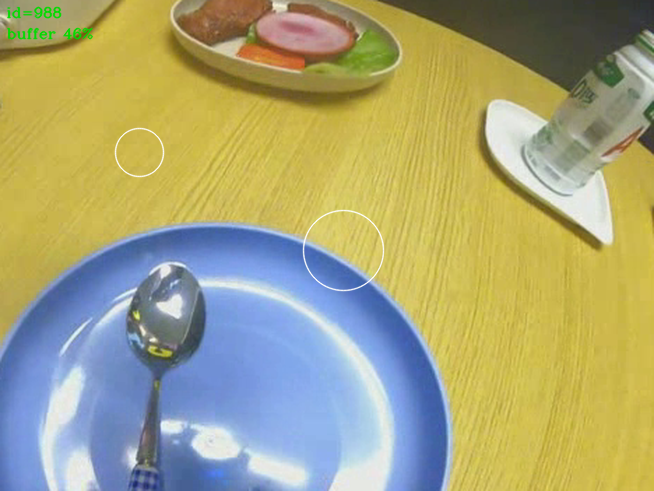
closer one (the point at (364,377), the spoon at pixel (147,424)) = spoon at pixel (147,424)
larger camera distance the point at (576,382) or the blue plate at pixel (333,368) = point at (576,382)
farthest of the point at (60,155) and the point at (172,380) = point at (60,155)
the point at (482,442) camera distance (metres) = 0.206
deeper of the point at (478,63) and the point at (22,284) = point at (478,63)
